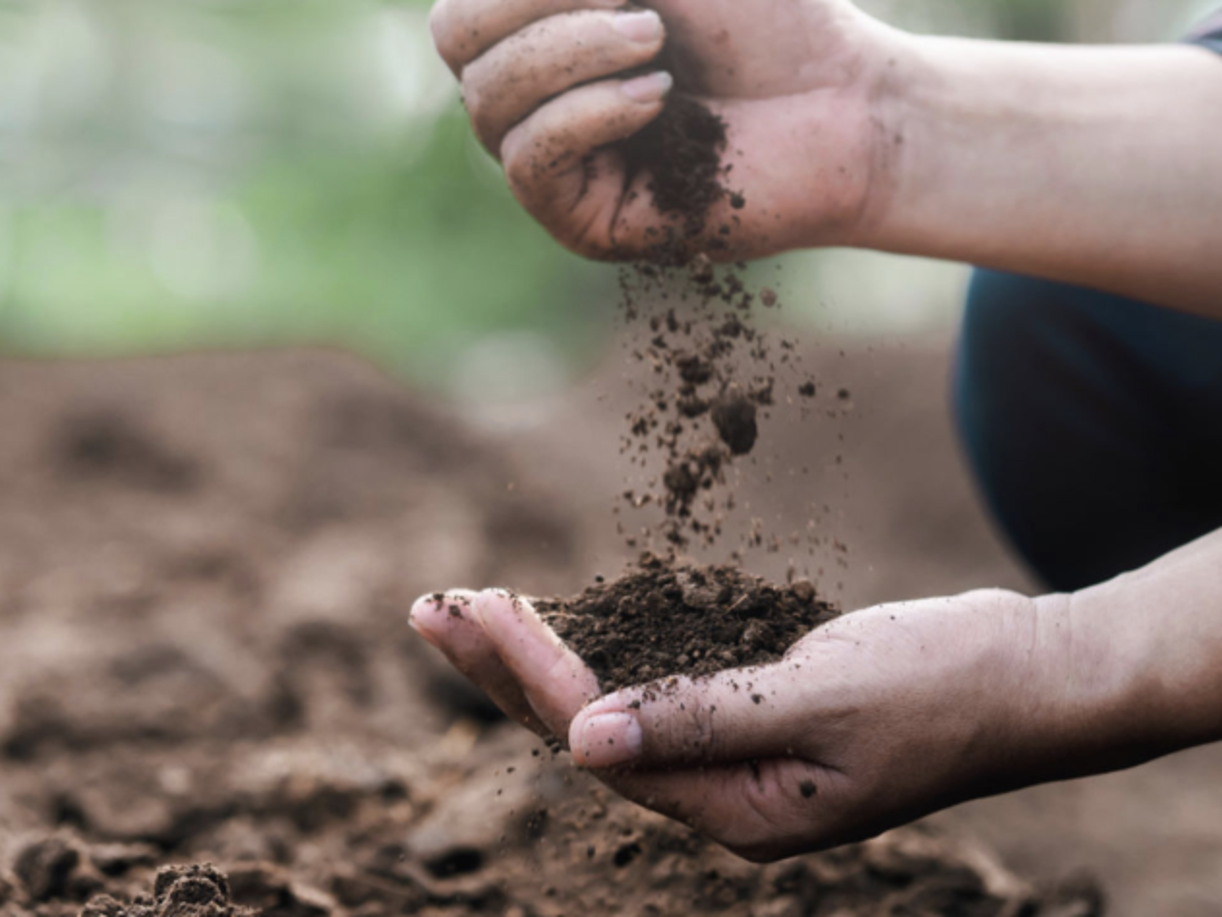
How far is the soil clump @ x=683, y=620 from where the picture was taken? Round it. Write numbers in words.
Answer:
Nineteen inches.
